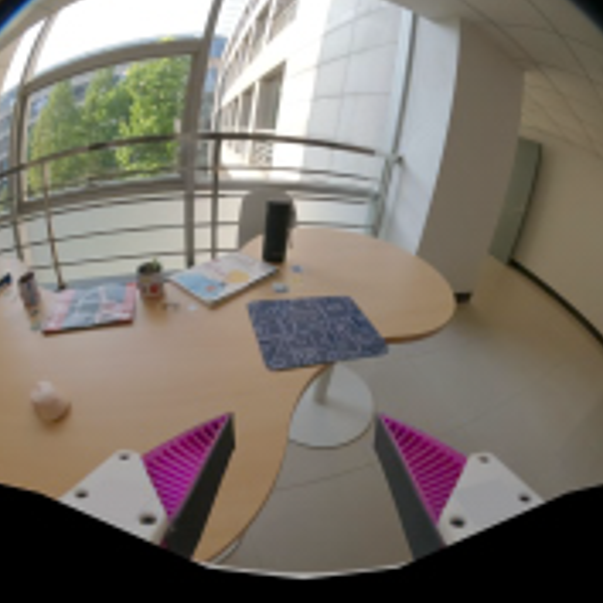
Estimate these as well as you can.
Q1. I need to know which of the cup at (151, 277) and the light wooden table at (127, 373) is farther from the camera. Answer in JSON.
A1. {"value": "cup"}

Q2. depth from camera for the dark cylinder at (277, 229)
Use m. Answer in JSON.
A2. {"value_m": 0.95}

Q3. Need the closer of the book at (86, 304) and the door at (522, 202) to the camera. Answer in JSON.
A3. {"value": "book"}

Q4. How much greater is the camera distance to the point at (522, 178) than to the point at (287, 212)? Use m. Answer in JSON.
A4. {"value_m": 2.51}

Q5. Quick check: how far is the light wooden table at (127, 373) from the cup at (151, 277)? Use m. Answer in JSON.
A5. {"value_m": 0.27}

